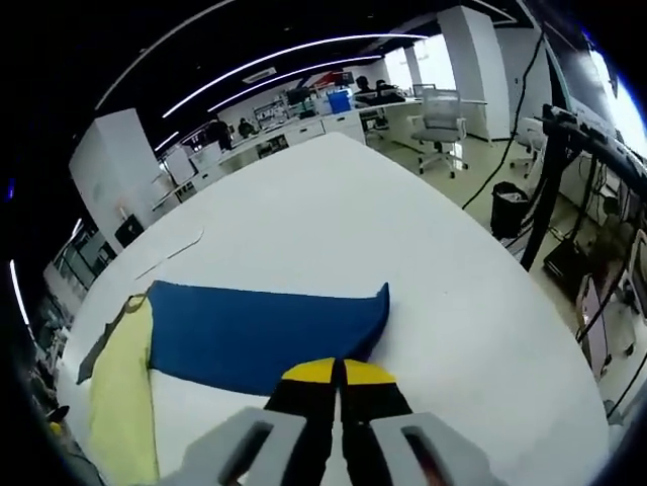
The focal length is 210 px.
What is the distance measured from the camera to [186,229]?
0.54 metres

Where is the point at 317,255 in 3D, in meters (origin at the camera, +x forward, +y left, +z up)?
(0.261, 0.021, 0.003)

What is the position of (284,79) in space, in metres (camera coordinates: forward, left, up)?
(4.425, 1.455, 5.155)

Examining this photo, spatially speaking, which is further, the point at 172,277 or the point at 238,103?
the point at 238,103

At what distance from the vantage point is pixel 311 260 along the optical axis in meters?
0.26

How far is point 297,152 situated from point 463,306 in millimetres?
805

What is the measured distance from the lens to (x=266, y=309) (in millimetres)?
220

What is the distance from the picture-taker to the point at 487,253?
0.18m

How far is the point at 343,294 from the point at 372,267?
4.3 centimetres

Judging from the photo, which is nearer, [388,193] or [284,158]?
[388,193]

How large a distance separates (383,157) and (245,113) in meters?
6.51

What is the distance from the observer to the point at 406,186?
328 mm

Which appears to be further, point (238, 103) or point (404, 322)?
point (238, 103)

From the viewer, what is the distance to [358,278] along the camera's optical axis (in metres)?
0.21

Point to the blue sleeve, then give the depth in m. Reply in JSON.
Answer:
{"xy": [263, 329], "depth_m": 0.200}

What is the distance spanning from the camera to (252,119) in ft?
16.24

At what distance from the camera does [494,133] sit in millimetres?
2391

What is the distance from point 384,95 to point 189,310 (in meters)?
2.65
